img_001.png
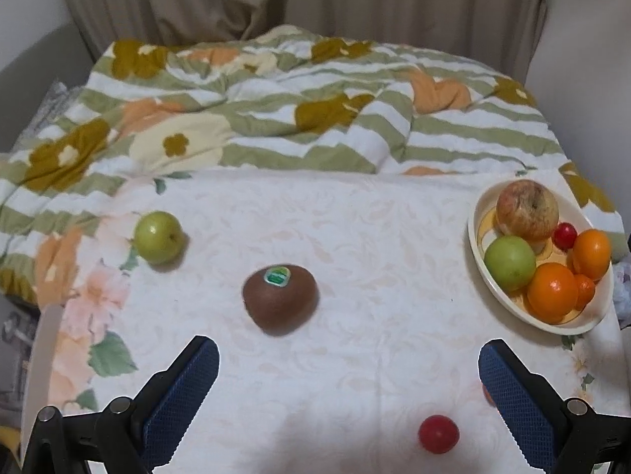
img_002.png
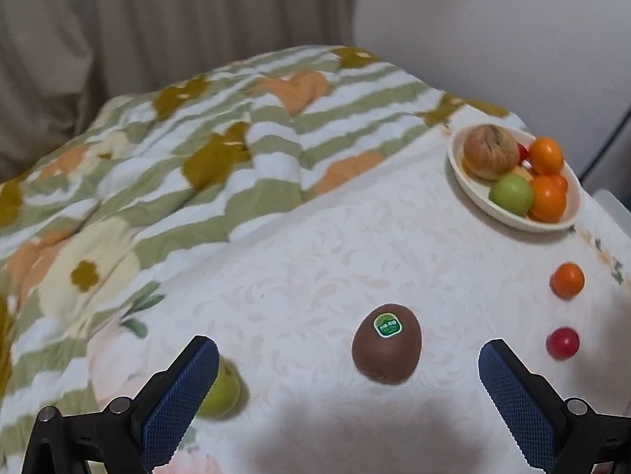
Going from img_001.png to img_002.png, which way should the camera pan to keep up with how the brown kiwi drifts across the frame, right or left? right
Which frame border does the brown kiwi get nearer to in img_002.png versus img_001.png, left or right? right
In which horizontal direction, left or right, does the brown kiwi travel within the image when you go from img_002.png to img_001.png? left
